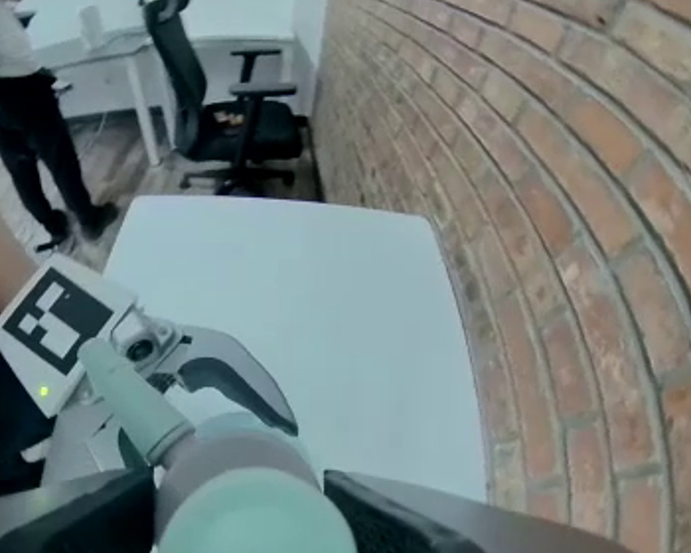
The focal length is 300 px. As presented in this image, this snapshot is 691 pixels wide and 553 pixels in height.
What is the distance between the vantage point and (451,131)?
0.577 metres

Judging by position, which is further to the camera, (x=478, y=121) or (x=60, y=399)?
(x=478, y=121)

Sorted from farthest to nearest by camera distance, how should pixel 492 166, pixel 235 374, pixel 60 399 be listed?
pixel 492 166, pixel 235 374, pixel 60 399

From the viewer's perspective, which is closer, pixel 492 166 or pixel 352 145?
pixel 492 166

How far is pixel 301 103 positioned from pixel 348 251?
203.0cm

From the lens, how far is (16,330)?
99mm

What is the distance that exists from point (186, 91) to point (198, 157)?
28.2cm

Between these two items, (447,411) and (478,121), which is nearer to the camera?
(447,411)

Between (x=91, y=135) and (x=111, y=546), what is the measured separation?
9.081 ft

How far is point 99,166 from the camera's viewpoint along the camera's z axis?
4.949 ft

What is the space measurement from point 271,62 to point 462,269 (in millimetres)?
1929

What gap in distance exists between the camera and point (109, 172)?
4.886 feet

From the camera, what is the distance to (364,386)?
0.395 m

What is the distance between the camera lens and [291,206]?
1.843 ft

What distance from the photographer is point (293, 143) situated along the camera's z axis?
1269mm

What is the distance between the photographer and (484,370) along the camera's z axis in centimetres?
44.0

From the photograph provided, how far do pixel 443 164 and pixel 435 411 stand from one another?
1.473ft

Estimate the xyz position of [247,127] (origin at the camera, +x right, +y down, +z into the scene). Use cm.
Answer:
(-34.0, -58.9, 107.8)

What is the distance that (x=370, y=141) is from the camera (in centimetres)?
99.4

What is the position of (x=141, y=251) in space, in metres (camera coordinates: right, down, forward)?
(-0.330, -0.053, 0.417)

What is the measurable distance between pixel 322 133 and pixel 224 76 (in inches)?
33.95

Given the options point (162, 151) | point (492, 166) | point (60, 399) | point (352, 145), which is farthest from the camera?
point (162, 151)

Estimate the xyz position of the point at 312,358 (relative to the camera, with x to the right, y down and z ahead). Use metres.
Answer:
(-0.041, 0.110, 0.396)
